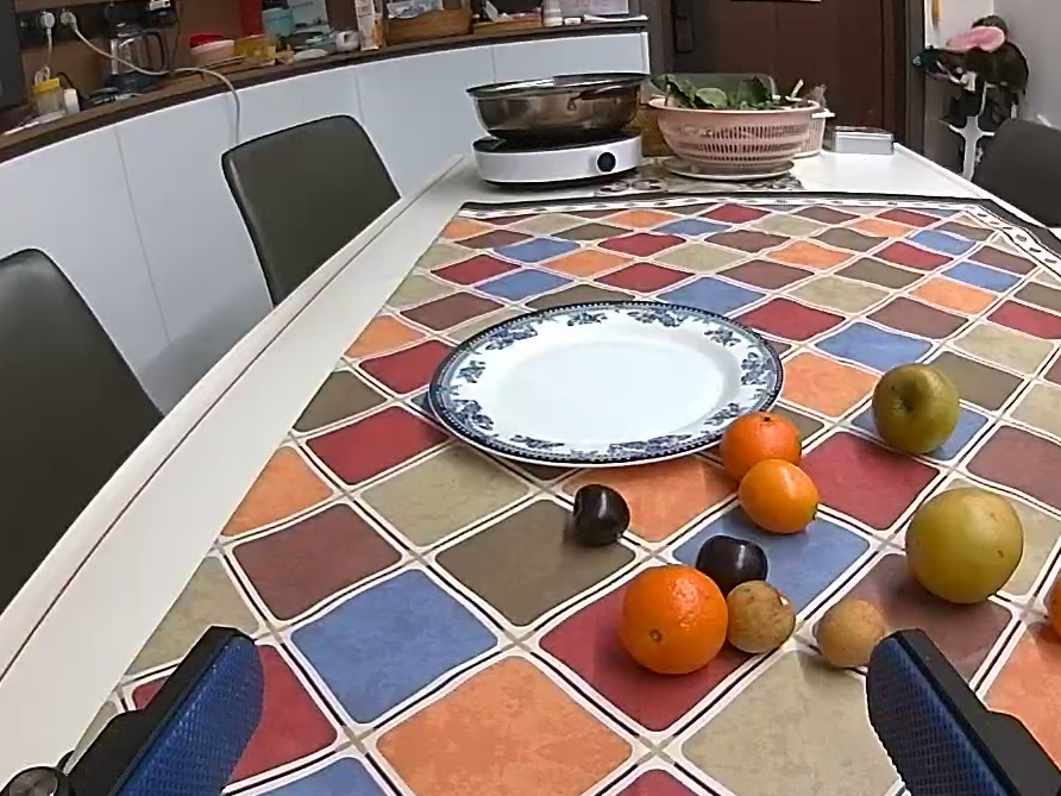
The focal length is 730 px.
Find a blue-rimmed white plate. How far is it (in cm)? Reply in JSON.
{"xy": [609, 383], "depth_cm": 45.9}
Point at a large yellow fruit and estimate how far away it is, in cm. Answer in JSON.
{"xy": [966, 533], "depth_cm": 25.0}
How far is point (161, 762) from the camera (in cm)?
7.3
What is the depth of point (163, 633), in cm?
29.0
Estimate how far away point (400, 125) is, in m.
2.048
